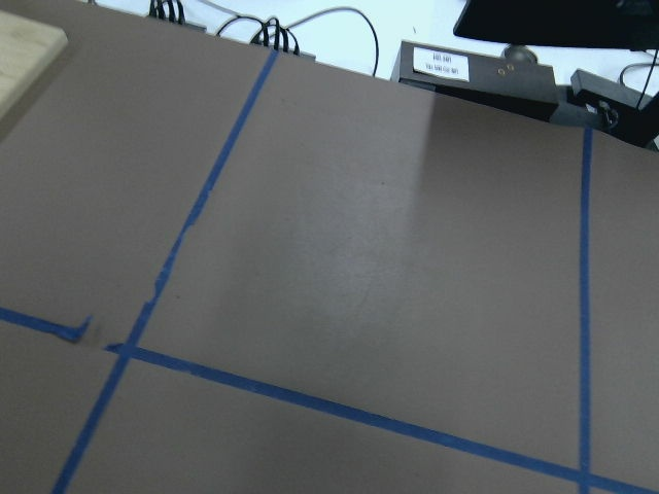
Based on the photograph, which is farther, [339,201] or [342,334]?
[339,201]

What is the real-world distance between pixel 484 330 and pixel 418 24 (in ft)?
1.935

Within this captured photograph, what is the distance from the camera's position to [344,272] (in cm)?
46.4

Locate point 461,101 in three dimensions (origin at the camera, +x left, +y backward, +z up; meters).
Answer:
(-0.163, -0.593, 0.180)

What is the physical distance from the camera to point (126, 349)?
405 millimetres

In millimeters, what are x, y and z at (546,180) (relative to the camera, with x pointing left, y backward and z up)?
(-248, -549, 75)

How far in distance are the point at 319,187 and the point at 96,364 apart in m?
0.268

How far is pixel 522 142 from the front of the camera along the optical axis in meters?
0.573

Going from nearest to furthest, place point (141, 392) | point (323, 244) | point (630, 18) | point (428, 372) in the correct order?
point (141, 392) < point (428, 372) < point (323, 244) < point (630, 18)

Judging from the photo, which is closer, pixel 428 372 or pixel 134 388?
pixel 134 388

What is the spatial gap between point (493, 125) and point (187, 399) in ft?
1.507

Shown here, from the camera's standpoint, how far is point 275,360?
0.415 metres

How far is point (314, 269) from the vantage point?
0.461 meters

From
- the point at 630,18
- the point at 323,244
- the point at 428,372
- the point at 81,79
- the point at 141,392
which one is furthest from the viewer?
the point at 630,18

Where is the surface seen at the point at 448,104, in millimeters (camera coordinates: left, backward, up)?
(-145, -588, 174)

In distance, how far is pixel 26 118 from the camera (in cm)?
50.4

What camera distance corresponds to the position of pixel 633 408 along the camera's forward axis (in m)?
0.433

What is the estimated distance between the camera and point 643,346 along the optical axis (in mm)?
463

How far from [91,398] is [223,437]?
112mm

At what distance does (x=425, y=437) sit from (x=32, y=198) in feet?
1.407

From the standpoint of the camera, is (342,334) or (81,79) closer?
(342,334)

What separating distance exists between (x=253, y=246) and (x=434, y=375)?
207mm

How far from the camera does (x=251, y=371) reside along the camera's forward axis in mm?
409
